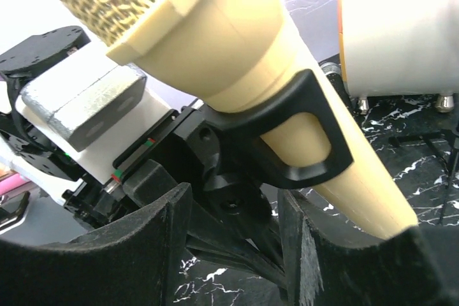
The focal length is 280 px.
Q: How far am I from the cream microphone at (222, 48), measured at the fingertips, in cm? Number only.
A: 9.5
